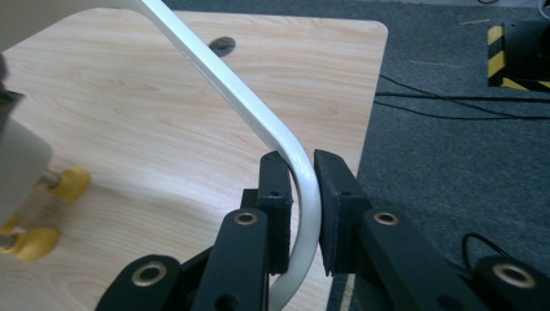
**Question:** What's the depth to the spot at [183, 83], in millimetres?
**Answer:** 432 mm

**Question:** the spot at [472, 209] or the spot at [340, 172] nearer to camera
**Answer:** the spot at [340, 172]

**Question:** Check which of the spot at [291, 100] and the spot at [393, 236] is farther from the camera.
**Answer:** the spot at [291, 100]

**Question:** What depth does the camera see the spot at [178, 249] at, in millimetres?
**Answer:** 306 mm

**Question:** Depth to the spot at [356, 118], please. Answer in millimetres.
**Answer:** 346 mm

